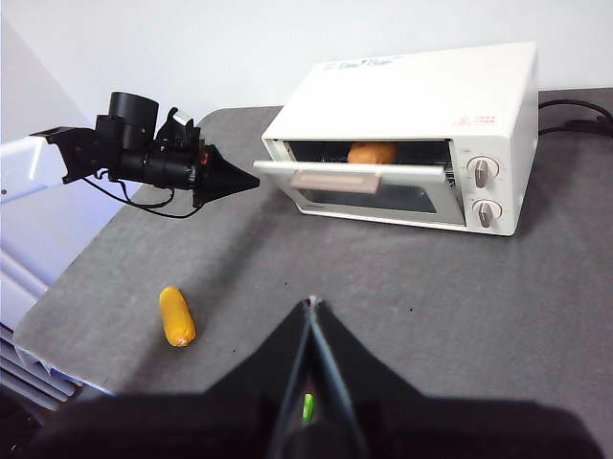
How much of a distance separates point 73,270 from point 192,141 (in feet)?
1.73

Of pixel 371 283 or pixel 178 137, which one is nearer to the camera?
pixel 178 137

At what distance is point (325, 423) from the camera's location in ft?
0.34

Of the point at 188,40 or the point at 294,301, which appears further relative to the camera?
the point at 188,40

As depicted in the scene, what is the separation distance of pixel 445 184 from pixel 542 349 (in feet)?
0.77

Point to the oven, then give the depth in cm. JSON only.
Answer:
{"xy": [412, 91], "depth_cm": 61.7}

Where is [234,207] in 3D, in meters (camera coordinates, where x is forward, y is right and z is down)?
(0.904, -0.168, -0.044)

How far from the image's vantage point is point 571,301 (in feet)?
1.81

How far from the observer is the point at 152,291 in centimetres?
80.8

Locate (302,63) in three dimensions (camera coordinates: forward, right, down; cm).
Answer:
(101.6, -2.8, -38.7)

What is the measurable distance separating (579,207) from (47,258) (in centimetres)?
157.5

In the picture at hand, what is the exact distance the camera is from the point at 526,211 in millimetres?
669

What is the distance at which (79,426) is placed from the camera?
2.07 inches

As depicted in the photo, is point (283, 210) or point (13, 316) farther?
point (13, 316)

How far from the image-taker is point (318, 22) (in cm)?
92.3

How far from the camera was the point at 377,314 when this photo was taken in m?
0.63

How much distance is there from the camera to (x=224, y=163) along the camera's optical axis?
2.088 feet

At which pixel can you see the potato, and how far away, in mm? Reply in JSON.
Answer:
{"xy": [373, 152], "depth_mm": 604}

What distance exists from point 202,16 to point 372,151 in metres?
0.67
